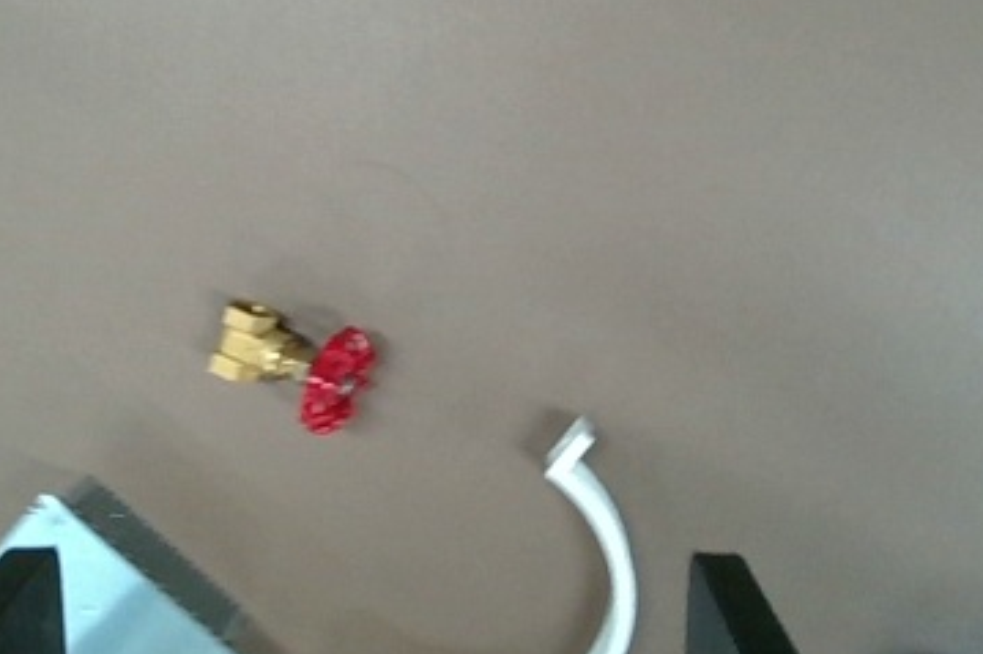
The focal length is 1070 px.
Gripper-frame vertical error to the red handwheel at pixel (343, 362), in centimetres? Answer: down: 3.4
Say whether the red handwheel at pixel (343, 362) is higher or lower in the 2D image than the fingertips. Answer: higher
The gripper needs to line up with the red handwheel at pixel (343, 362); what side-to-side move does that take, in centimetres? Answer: left: 3.4
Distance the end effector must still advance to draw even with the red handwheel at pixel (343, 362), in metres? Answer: 0.311
